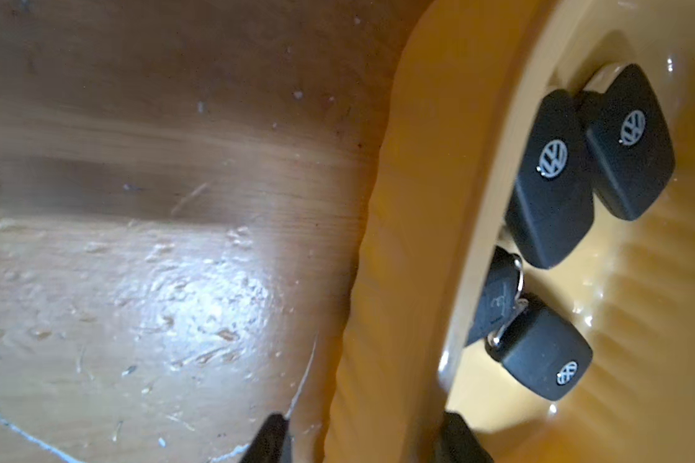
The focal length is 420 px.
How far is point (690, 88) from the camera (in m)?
0.168
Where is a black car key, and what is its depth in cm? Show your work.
Position in the image: (619, 110)
Endpoints: (612, 67), (642, 213)
Span in the image = √((642 - 612)² + (213 - 67)²) = 149 px
Real span ≈ 5.9 cm
Depth = focal length · real span / span in the image = 420 · 5.9 / 149 = 16.6 cm
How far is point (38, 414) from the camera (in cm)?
12.1
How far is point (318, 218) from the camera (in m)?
0.136
